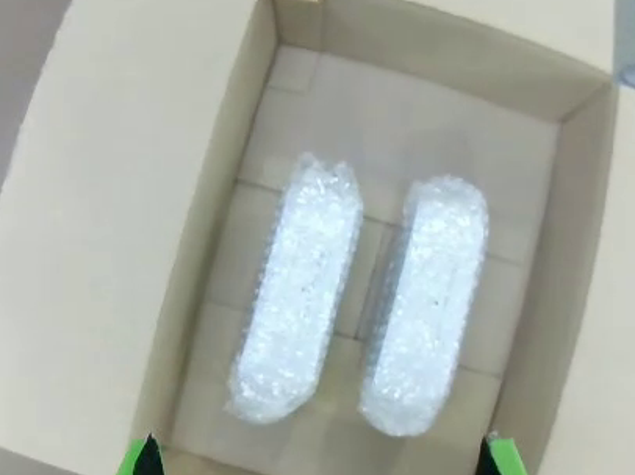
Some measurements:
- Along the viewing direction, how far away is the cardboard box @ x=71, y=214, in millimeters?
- 323 millimeters
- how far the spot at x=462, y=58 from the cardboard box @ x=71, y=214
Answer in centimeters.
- 29.6 centimeters
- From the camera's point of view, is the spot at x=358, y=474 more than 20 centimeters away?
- yes
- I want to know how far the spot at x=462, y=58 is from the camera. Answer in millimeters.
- 404 millimeters
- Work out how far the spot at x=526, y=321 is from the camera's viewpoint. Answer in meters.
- 0.414 meters
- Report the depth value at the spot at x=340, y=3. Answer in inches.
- 14.8 inches
